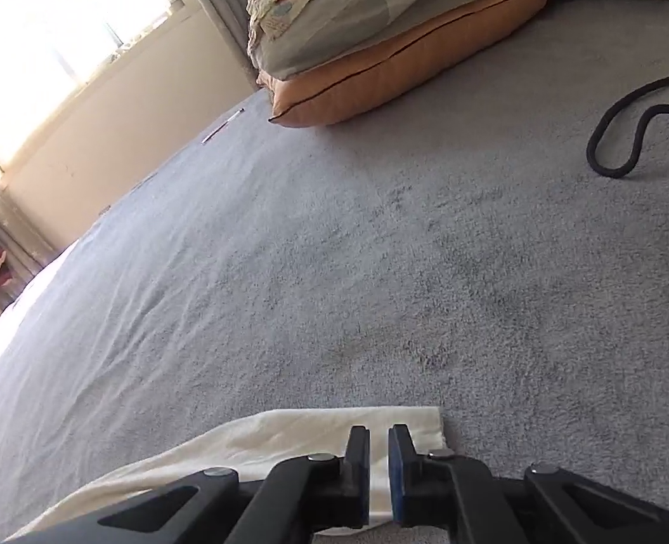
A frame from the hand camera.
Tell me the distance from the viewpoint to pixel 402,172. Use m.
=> about 0.391 meters
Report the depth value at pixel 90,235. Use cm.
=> about 127.5 centimeters
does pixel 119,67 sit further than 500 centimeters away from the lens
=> no
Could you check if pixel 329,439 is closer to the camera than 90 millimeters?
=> no
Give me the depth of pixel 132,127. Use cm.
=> about 221.6 centimeters
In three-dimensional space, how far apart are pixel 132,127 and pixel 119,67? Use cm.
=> about 33.3 centimeters
